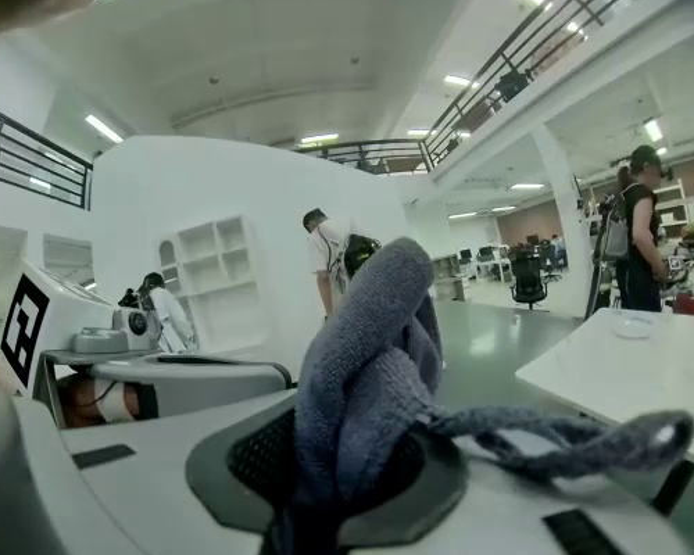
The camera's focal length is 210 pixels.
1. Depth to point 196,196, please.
5.9 feet
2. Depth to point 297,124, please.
18.3 feet
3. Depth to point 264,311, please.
6.0 feet
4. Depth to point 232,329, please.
5.9 feet
